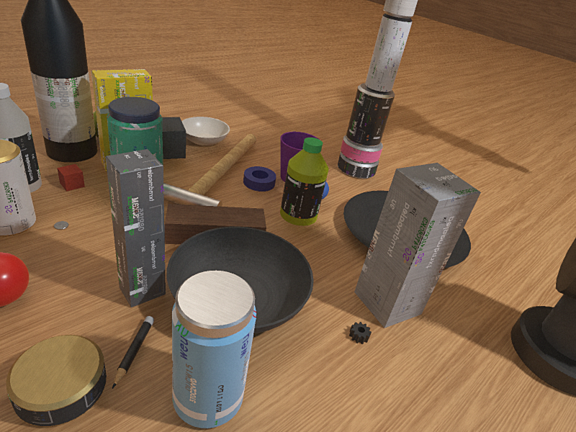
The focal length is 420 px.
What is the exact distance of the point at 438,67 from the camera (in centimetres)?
183.8

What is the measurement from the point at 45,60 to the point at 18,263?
35.7 cm

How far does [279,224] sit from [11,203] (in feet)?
1.276

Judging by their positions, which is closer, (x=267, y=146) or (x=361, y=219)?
(x=361, y=219)

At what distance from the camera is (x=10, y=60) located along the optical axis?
114.5cm

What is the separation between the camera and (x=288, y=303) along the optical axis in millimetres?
556

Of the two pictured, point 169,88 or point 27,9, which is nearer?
point 27,9

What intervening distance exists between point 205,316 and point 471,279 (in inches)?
19.50

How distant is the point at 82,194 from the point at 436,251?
1.843ft

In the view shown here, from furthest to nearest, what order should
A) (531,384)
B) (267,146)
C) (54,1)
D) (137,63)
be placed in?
(137,63) > (267,146) > (54,1) > (531,384)

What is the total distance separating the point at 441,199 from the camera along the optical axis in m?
0.451

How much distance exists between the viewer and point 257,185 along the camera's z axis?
0.789 meters

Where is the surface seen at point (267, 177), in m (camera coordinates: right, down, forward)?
(-0.039, -0.073, 0.806)

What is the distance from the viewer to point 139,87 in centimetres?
71.5

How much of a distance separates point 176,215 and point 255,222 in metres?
0.120

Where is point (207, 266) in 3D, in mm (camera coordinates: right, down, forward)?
(-113, 70, 594)

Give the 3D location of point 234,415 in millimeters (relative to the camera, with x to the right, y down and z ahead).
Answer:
(-54, 202, 430)

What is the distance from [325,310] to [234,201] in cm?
28.0

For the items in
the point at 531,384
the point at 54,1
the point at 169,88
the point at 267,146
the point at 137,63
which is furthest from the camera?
the point at 137,63

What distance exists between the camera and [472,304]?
63.0cm

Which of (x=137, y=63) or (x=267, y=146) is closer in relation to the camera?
(x=267, y=146)

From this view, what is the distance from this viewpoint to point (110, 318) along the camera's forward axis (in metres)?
0.512

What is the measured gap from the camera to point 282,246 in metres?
0.611
